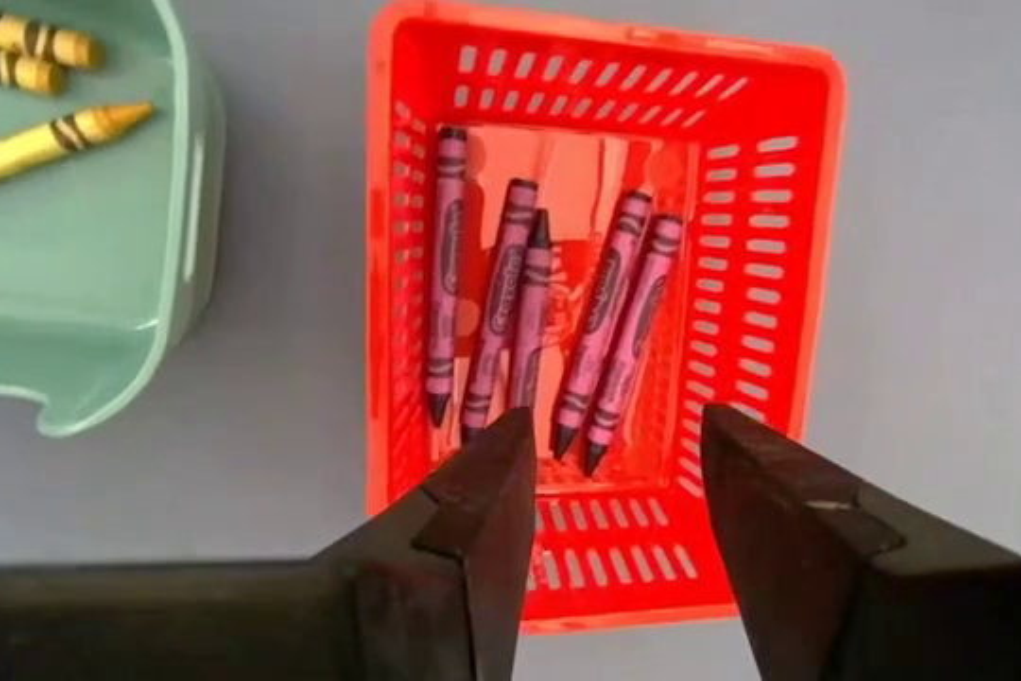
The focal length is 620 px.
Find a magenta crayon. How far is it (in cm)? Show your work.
Position in the image: (611, 280)
Opposite edges: (559, 457), (639, 191)
Span in the image = √((639 - 559)² + (457 - 191)²) = 278 px
Physical span ≈ 9.1 cm
Depth = focal length × physical span / span in the image = 620 × 9.1 / 278 = 20.3 cm
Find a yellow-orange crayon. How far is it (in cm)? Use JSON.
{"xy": [27, 36], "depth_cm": 15.3}
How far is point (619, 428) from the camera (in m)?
0.216
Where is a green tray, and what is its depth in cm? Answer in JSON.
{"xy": [87, 235], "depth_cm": 17.0}
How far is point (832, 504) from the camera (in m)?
0.070
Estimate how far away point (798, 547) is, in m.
0.072
